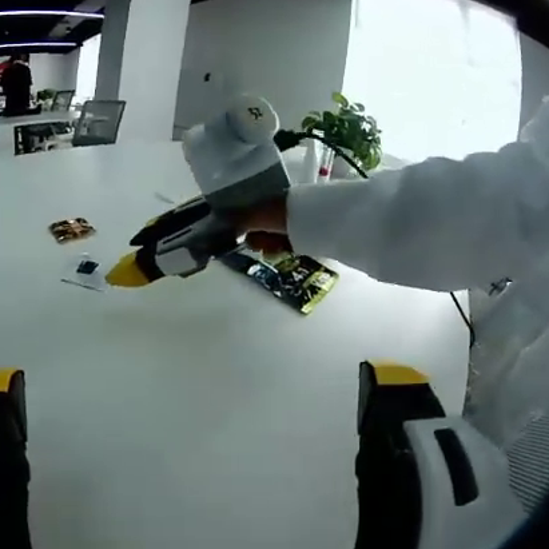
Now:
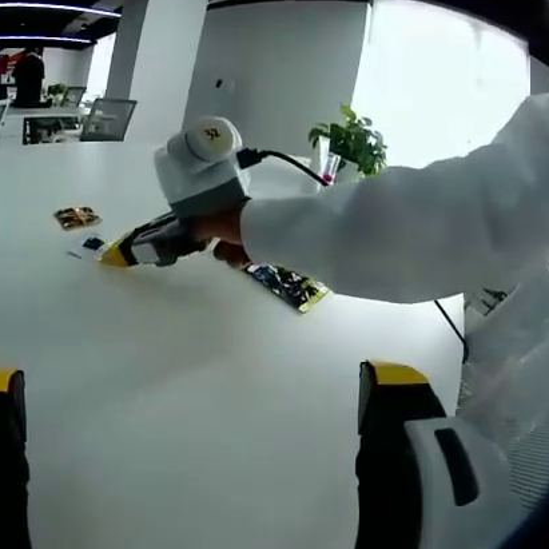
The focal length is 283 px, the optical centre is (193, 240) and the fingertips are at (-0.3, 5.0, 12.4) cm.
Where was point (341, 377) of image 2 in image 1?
[342, 377]
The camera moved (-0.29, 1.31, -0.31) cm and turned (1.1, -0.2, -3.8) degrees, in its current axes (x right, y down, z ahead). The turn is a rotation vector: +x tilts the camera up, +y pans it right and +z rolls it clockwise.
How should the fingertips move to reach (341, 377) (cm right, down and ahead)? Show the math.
In image 1: (342, 377)
Lens distortion: too large to triangulate
Depth ≈ 22.2 cm
Right of the camera ≈ 14.2 cm
Down from the camera ≈ 13.2 cm
From the fingertips = (right, down, depth) - fingertips = (14.2, 13.2, 22.2) - (-0.3, 5.0, 12.4) = (14.5, 8.2, 9.8) cm
Between the fingers? no
